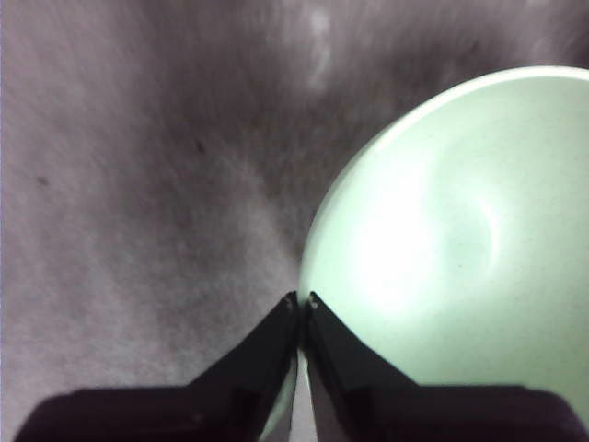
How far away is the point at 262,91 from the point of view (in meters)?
0.211

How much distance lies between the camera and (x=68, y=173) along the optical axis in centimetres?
20.4

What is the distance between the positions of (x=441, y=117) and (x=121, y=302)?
16.9 cm

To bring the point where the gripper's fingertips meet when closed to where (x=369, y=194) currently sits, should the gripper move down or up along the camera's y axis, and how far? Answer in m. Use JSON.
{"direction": "up", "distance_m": 0.037}

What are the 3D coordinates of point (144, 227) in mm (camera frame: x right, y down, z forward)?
(-78, 3, 208)

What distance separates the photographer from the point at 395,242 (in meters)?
0.168

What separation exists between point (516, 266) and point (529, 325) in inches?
0.95

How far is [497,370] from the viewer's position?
16.7 cm

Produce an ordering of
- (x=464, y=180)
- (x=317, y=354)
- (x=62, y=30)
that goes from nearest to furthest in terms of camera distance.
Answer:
(x=317, y=354) < (x=464, y=180) < (x=62, y=30)

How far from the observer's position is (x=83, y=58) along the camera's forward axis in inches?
8.02

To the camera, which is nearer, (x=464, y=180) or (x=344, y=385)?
(x=344, y=385)

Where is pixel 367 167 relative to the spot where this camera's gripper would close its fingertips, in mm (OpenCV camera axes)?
(23, -46, 14)

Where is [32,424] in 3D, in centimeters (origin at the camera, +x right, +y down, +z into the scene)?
(-3.4, 2.6, 5.2)

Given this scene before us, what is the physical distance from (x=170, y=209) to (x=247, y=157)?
0.046 metres

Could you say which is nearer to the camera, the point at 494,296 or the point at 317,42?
the point at 494,296

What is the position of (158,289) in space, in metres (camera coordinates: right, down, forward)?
(-0.071, 0.034, 0.209)

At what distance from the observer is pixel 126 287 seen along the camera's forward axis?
208 millimetres

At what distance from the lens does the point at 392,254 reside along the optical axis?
0.552 feet

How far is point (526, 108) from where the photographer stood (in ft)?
0.442

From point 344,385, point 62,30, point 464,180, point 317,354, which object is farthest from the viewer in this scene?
point 62,30

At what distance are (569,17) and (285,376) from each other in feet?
0.784

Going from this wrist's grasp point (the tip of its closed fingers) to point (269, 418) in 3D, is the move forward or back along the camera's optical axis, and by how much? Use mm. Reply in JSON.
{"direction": "back", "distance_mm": 48}

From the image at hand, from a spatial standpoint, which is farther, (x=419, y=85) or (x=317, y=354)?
(x=419, y=85)

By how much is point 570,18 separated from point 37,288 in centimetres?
30.6

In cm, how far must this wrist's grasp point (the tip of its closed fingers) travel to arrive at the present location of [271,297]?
8.3

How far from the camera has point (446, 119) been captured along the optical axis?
141 mm

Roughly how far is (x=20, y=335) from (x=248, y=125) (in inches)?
5.98
